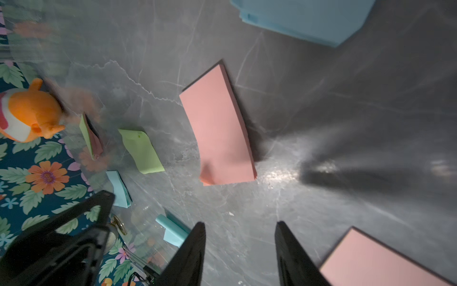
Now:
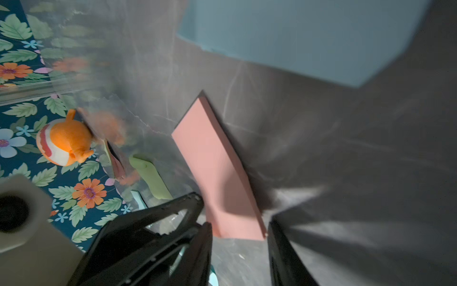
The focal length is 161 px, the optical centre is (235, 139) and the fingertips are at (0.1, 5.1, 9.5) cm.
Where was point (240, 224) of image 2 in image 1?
[235, 170]
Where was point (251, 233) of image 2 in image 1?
[244, 176]
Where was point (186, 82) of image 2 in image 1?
[205, 50]
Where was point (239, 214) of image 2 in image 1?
[236, 162]
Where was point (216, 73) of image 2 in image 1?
[236, 43]
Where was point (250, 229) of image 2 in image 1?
[244, 172]
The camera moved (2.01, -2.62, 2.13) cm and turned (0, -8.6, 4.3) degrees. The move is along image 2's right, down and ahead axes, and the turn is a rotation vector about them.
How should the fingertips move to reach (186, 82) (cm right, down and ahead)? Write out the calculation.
Match in image 1: (205, 50)
Lens distortion: small
Corrected for the turn = (205, 50) rotated by (0, 8.6, -4.3) degrees = (223, 53)
Disparity in x = 223 - 186 = 37 px
Pixels from centre = 223 - 235 = -12 px
Depth = (focal length × move right - pixels from centre × move ahead) / disparity = (161 × 2.01 - (-12) × 2.13) / 37 = (323.61 - (-25.56)) / 37 = 349.17 / 37 = 9.4 cm
Right of the camera ≈ -2.9 cm
Down from the camera ≈ -3.1 cm
From the fingertips = (right, down, depth) - fingertips = (-2.9, -3.1, 9.4) - (0.1, 5.1, 9.5) = (-3.0, -8.2, -0.1) cm
Between the fingers? no
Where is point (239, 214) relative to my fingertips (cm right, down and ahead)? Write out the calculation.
Match in image 1: (236, 162)
Lens distortion: small
Corrected for the turn = (236, 162) rotated by (0, 8.6, -4.3) degrees = (262, 161)
Disparity in y = 161 - 214 = -53 px
Pixels from centre = 161 - 139 = 22 px
Depth = (focal length × move down - pixels from centre × move ahead) / disparity = (161 × (-2.62) - 22 × 2.13) / (-53) = (-421.82 - 46.86) / (-53) = -468.68 / (-53) = 8.8 cm
Right of the camera ≈ 0.2 cm
Down from the camera ≈ 3.9 cm
From the fingertips = (right, down, depth) - fingertips = (0.2, 3.9, 8.8) - (0.1, 5.1, 9.5) = (0.1, -1.2, -0.7) cm
Between the fingers? maybe
